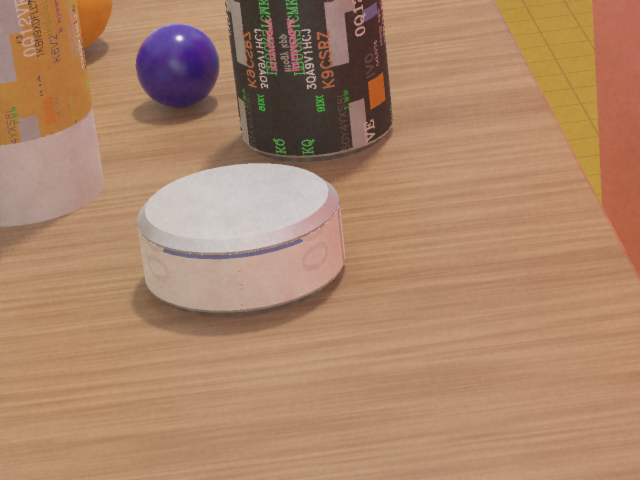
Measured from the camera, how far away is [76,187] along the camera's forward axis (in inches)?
38.56

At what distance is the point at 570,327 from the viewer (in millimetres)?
828

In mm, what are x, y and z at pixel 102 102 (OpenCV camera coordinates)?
(-113, -72, 1108)

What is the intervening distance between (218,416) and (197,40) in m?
0.33

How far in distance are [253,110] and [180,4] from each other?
0.26 metres

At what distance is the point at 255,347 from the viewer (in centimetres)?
83.9

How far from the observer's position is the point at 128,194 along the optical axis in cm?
99.3

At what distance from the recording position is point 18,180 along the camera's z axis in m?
0.96

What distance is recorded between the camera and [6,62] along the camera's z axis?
941 mm

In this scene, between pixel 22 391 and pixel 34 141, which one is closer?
pixel 22 391

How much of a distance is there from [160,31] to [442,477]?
40.4cm

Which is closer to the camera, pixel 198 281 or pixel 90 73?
pixel 198 281

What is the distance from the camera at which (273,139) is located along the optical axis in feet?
3.29

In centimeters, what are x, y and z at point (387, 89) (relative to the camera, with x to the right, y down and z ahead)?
(3.2, -7.2, 101.7)

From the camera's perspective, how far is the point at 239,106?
1.02 metres

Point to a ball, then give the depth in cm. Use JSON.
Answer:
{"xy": [177, 65], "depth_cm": 106.3}

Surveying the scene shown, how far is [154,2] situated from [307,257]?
42.7 cm

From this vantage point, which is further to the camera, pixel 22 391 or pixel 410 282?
pixel 410 282
